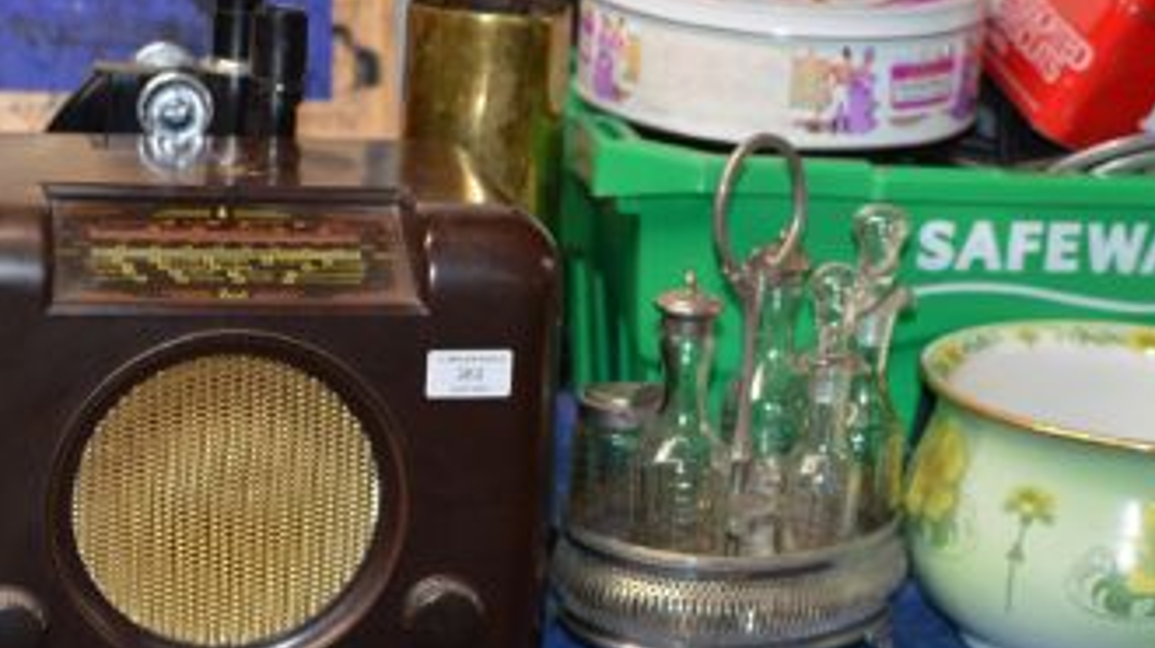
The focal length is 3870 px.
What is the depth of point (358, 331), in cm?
178.0
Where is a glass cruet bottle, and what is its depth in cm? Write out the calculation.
Position in the image: (873, 359)
Opposite edges: (876, 527), (880, 204)
Size in the image = sqrt((880 - 876)**2 + (527 - 204)**2) = 323 px
Actual size ~ 16.1 cm
Distance = focal length * actual size / size in the image = 3870 * 16.1 / 323 = 192.9 cm
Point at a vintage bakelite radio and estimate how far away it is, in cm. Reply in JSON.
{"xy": [204, 425], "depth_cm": 179.1}
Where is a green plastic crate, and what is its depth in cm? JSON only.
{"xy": [1023, 246], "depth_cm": 204.7}
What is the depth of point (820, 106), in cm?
202.4
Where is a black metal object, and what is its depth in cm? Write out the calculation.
Position in the image: (204, 82)
Opposite edges: (50, 131), (306, 22)
Size in the image = sqrt((306 - 50)**2 + (131 - 22)**2) = 278 px
Actual size ~ 14.0 cm
Distance = focal length * actual size / size in the image = 3870 * 14.0 / 278 = 194.9 cm
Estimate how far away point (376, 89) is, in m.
2.32
